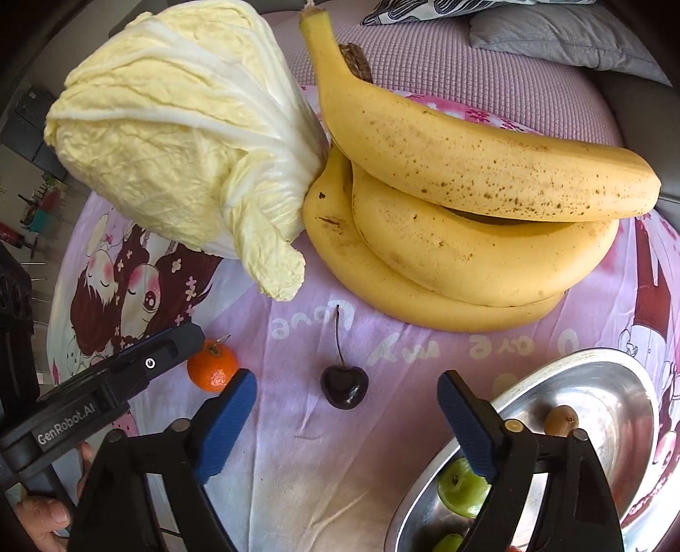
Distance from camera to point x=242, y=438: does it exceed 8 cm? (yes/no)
yes
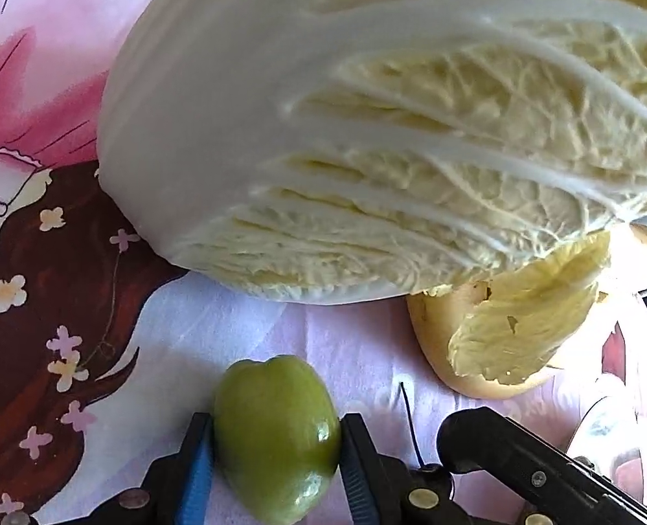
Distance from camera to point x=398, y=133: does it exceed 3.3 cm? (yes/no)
yes
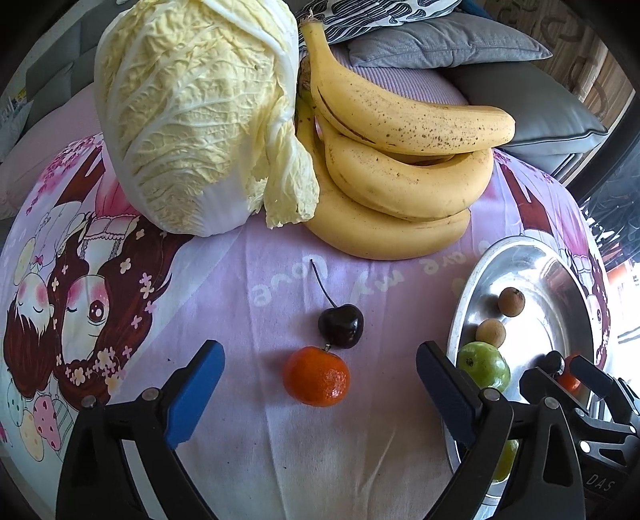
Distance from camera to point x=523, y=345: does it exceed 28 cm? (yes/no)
no
